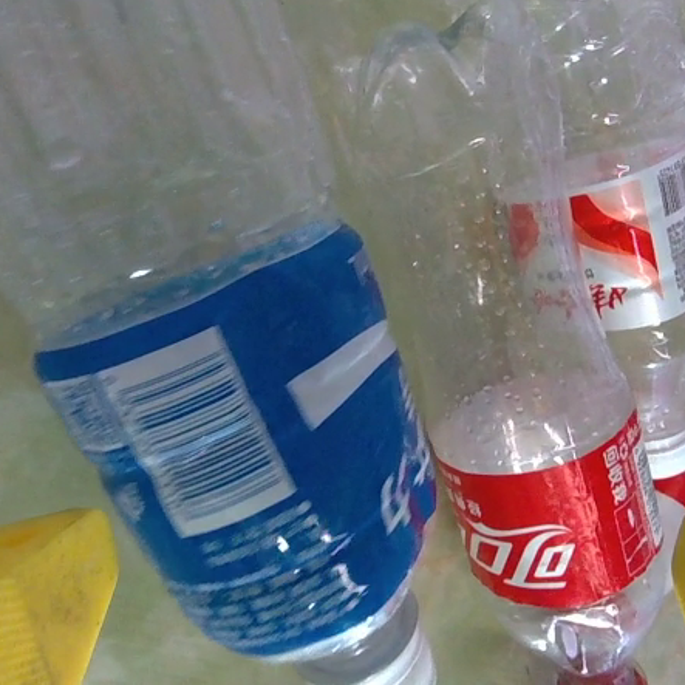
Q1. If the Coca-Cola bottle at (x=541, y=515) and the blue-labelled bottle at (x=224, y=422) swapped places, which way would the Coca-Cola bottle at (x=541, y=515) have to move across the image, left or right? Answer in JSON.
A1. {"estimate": "left"}

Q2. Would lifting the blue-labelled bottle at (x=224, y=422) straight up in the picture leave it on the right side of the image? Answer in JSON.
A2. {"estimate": "no"}

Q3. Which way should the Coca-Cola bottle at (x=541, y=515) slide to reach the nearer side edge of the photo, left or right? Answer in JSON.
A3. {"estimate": "right"}

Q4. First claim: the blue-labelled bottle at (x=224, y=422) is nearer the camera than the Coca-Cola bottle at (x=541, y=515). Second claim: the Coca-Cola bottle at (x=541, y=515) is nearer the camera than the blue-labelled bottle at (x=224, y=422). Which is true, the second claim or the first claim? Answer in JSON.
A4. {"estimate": "the first claim"}

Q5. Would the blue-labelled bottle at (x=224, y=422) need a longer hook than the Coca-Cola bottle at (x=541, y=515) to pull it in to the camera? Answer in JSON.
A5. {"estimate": "no"}

